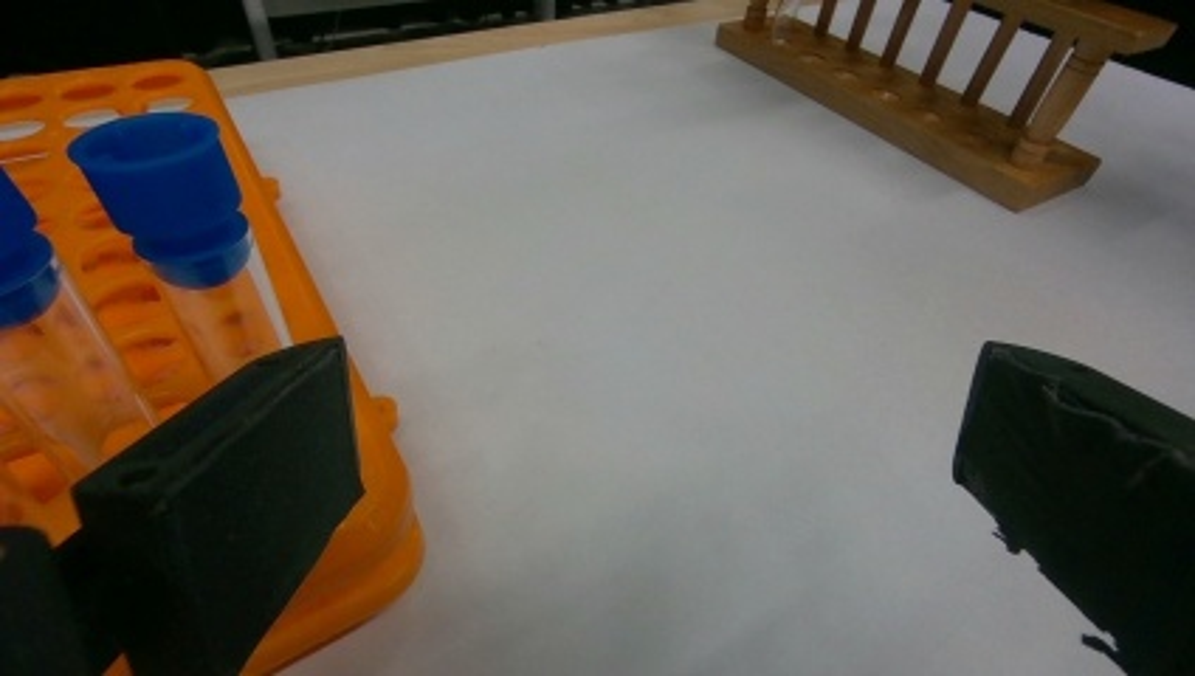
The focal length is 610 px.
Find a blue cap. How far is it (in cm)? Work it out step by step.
Position in the image: (150, 159)
Opposite edges: (121, 229), (227, 160)
Span in the image = sqrt((227 - 121)**2 + (229 - 160)**2) = 126 px
Actual span ~ 1.5 cm
Distance from the camera = focal length * actual span / span in the image = 610 * 1.5 / 126 = 7.3 cm
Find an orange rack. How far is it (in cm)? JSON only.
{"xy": [52, 105], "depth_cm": 21.8}
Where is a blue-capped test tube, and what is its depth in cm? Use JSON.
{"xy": [63, 378], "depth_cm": 8.0}
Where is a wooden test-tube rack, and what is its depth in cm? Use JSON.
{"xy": [999, 147], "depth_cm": 32.4}
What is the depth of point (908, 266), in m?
0.266
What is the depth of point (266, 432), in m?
0.065
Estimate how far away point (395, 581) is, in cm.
13.4
